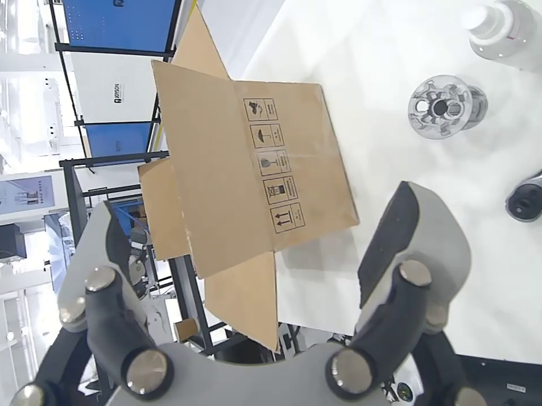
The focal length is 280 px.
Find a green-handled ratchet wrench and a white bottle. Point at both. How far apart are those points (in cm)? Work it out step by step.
Green-handled ratchet wrench: at (530, 198), depth ~ 22.9 cm
White bottle: at (507, 31), depth ~ 16.0 cm
Gap across the image ~ 13.8 cm
Depth gap = 22.9 - 16.0 = 6.9 cm
Total distance = sqrt(gap across the image**2 + depth gap**2) = sqrt(13.8**2 + 6.9**2) = 15.4 cm
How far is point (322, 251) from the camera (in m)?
0.52
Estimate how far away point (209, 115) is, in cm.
30.9
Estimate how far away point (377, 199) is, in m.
0.40
